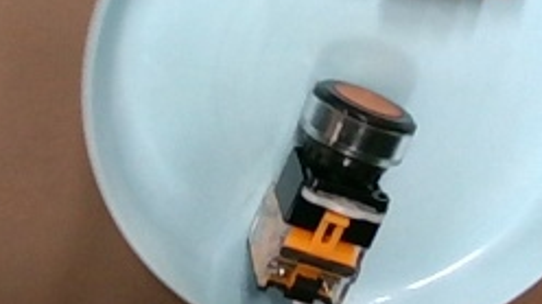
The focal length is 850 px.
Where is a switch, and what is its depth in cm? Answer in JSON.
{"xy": [337, 189], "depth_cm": 26.0}
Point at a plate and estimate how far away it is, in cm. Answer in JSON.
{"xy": [191, 57], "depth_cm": 27.4}
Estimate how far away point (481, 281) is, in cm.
30.3
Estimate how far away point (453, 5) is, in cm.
27.8
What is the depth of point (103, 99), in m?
0.270
